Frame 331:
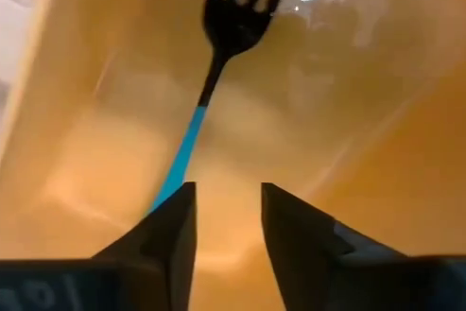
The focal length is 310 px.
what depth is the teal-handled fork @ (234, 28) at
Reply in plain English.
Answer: Roughly 11.6cm from the viewpoint.
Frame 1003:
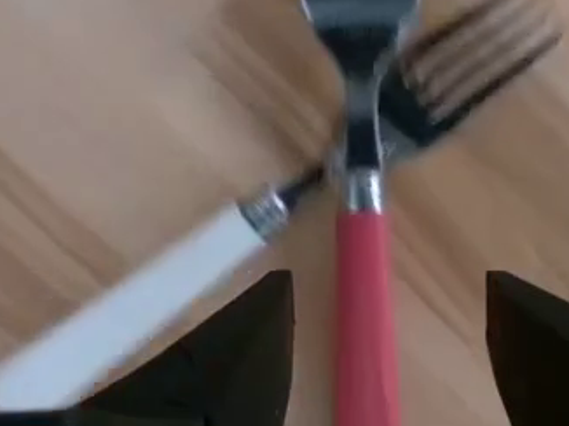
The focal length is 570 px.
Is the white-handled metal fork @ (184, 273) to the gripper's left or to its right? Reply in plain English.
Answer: Left, no doubt.
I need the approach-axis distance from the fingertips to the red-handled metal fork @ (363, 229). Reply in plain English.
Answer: Around 3.4cm to go.
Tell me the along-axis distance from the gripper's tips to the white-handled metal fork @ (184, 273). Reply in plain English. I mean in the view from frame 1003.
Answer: 3.1cm along the approach axis.
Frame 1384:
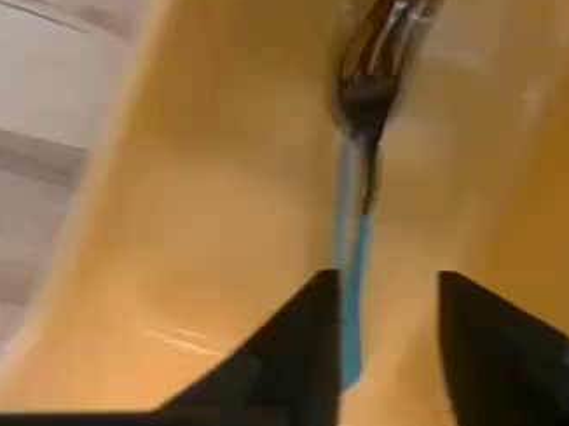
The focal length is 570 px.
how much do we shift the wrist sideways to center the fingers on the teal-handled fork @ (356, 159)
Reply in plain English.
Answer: Maybe 0.5cm left.
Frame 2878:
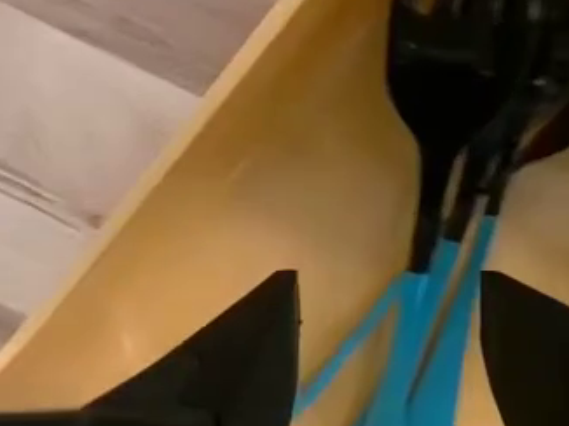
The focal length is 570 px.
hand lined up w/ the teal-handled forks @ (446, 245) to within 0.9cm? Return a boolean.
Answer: False
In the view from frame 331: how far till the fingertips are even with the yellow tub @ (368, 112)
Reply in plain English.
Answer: That'd be 3.3cm.
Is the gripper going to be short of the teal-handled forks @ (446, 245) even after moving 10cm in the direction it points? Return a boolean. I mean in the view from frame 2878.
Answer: False
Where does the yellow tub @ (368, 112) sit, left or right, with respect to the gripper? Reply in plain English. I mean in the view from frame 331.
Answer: The yellow tub @ (368, 112)? right.
